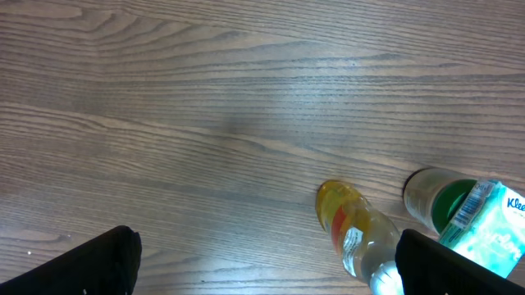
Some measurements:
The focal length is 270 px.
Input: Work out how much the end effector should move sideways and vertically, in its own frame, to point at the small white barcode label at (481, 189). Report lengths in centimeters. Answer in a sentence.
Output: You'd move 18.5cm to the right and 5.7cm down.
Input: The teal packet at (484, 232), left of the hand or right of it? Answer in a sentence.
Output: I'm going with right.
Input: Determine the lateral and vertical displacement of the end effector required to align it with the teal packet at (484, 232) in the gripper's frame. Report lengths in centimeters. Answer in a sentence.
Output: The gripper should go 18.1cm to the right and 8.4cm down.
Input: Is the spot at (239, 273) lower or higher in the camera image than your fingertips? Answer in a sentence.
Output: The spot at (239, 273) is lower in the camera image.
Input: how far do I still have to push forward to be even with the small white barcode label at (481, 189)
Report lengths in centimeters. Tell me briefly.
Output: Estimated 11.4cm.
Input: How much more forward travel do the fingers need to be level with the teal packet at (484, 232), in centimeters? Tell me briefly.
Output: Roughly 9.3cm ahead of the tips.
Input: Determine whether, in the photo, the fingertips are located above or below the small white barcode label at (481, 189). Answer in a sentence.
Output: The fingertips appear below the small white barcode label at (481, 189) in the photo.
